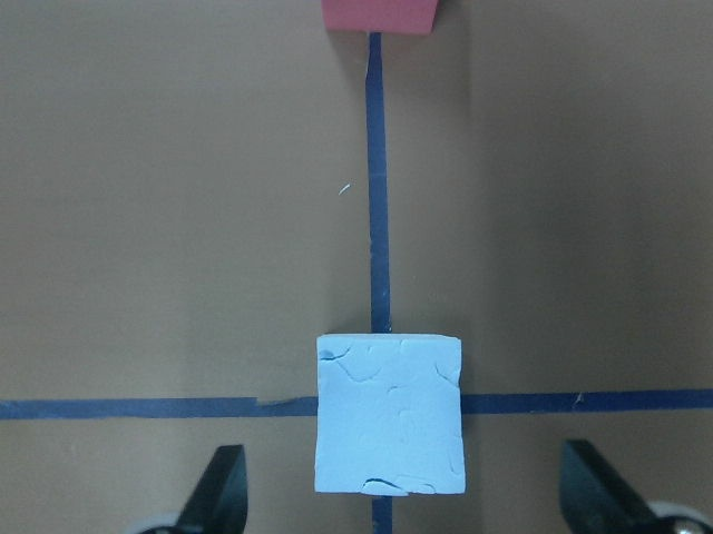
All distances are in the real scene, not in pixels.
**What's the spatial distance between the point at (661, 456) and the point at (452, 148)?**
7 inches

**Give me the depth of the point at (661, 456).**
9 inches

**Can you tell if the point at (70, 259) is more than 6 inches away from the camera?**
yes

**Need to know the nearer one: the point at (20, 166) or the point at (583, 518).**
the point at (583, 518)

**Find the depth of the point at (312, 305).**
9 inches

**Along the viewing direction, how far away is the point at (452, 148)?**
10 inches

